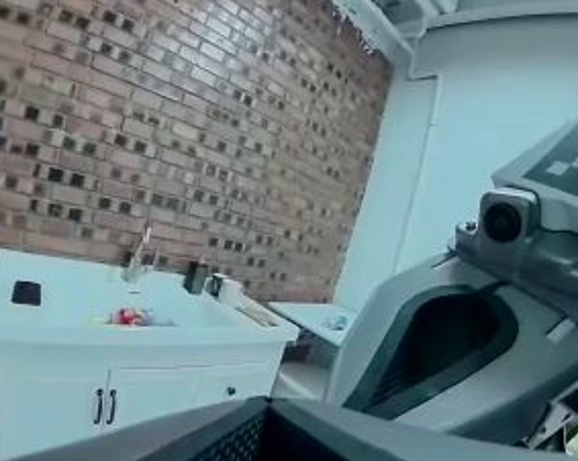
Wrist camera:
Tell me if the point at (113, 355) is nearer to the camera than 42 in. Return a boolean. True
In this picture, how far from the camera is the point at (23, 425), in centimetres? About 54.6 cm from the camera.
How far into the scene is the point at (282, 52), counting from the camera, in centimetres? That's 144.5 cm.
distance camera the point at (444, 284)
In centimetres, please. Estimated at 13.6 cm.
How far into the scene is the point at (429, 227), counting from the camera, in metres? Close to 1.705 m.
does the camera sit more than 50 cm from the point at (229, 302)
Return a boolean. True
